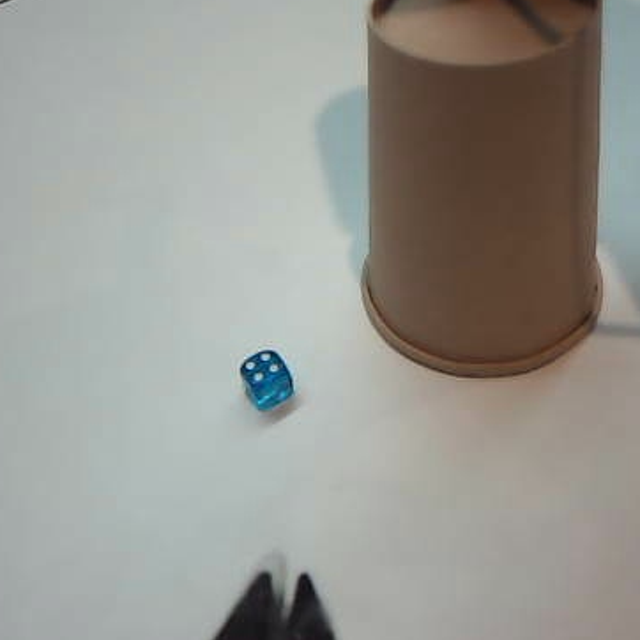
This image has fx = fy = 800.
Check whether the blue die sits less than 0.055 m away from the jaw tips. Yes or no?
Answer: No.
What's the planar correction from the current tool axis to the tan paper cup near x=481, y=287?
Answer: To center the tan paper cup near x=481, y=287 on the tool axis, the gripper moves 0.040 m right and 0.022 m down.
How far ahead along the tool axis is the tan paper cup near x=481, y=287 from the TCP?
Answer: Depth-wise, along the approach, the tan paper cup lies in front of the fingers by 0.116 m.
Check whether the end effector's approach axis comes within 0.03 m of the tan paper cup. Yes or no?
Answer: No.
